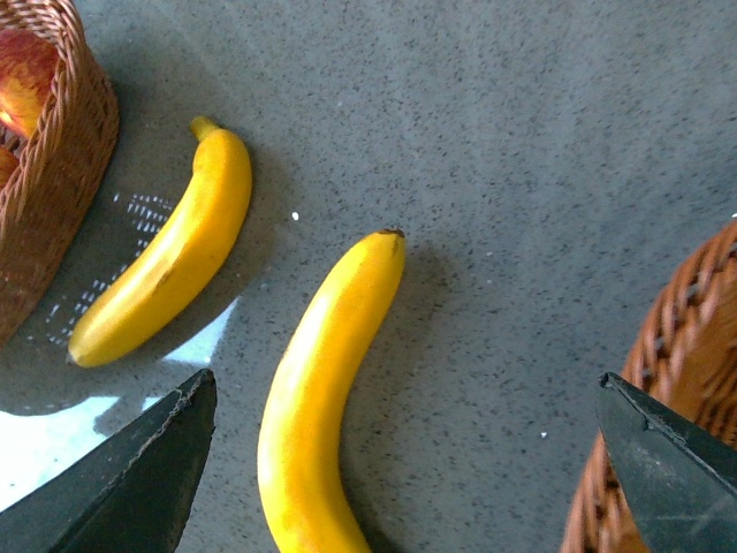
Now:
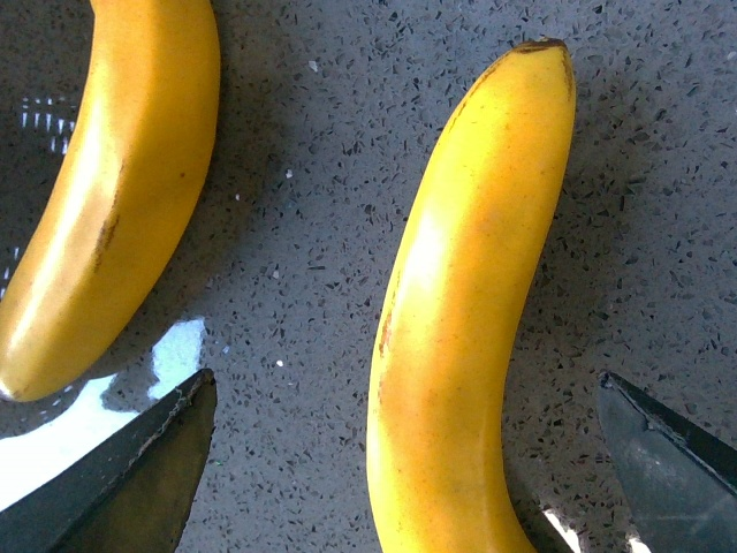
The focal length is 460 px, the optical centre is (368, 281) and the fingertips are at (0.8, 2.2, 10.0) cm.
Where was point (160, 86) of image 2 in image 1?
[214, 213]
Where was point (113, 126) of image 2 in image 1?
[185, 226]
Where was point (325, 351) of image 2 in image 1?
[262, 370]
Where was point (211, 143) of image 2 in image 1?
[232, 244]
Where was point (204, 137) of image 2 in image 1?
[229, 240]
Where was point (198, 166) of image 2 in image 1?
[222, 254]
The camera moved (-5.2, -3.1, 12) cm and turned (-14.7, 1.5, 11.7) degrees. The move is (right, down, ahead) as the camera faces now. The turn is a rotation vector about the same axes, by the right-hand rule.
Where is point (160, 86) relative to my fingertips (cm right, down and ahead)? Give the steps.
Match in image 1: (214, 213)
Lens distortion: small
With the camera's turn undone = (214, 213) rotated by (14.7, -1.5, -11.7) degrees = (166, 122)
Shift in y = 122 - 86 = 36 px
Pixels from centre = 122 - 281 = -159 px
Depth = (focal length * move down - pixels from centre * move ahead) / shift = (460 * (-3.1) - (-159) * 12) / 36 = (-1426 - (-1908)) / 36 = 482 / 36 = 13.4 cm
Right of the camera = (x - centre x) * depth / focal length = (160 - 368) * 13.4 / 460 = -6.1 cm
Down from the camera = (y - centre y) * depth / focal length = (86 - 281) * 13.4 / 460 = -5.7 cm
Offset = (right, down, depth) - fingertips = (-6.1, -5.7, 13.4) - (0.8, 2.2, 10.0) = (-6.9, -7.9, 3.4) cm
Would the fingertips close on that exact spot? no
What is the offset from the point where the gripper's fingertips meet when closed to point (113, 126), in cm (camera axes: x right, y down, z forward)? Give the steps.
Match in image 1: (185, 226)
Lens distortion: small
With the camera's turn undone = (185, 226) rotated by (14.7, -1.5, -11.7) degrees = (140, 143)
Shift in x = 140 - 113 = 27 px
Pixels from centre = 140 - 368 = -228 px
Depth = (focal length * move right - pixels from centre * move ahead) / shift = (460 * (-5.2) - (-228) * 12) / 27 = (-2392 - (-2736)) / 27 = 344 / 27 = 12.7 cm
Right of the camera = (x - centre x) * depth / focal length = (113 - 368) * 12.7 / 460 = -7.0 cm
Down from the camera = (y - centre y) * depth / focal length = (126 - 281) * 12.7 / 460 = -4.3 cm
Offset = (right, down, depth) - fingertips = (-7.0, -4.3, 12.7) - (0.8, 2.2, 10.0) = (-7.8, -6.5, 2.7) cm
Would the fingertips close on that exact spot? no
